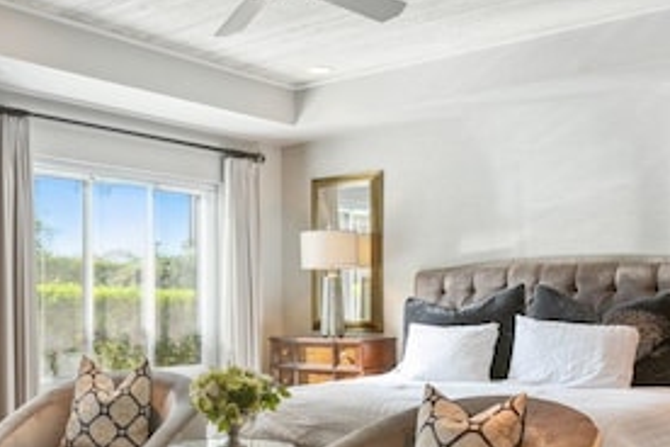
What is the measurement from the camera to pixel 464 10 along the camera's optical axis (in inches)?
202

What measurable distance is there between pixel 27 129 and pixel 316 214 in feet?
9.01

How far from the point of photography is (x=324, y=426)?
410 cm

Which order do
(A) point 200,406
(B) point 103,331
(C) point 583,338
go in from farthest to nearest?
(B) point 103,331
(C) point 583,338
(A) point 200,406

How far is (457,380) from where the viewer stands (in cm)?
514

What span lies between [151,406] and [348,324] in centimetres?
311

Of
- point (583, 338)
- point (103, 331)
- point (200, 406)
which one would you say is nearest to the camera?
point (200, 406)

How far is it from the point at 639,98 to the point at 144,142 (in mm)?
3369

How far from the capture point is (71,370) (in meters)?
5.64

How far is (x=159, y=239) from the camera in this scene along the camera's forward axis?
6536 mm

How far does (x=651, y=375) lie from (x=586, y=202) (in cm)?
142

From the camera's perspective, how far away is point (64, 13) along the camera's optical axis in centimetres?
480

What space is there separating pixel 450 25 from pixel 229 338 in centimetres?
302

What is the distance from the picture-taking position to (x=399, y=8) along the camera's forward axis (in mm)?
3710

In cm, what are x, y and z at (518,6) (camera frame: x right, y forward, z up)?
(99, 508, 120)

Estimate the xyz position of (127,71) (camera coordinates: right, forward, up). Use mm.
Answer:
(-1318, 5320, 955)

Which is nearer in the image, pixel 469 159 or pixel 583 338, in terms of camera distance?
pixel 583 338

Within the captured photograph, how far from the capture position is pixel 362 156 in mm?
7064

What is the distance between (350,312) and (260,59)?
2.23 meters

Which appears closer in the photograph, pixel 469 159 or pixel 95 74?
pixel 95 74

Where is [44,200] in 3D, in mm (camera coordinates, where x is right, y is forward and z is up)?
(-1997, 5639, 165)

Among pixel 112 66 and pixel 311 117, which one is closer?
pixel 112 66

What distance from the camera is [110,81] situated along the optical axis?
5197 mm
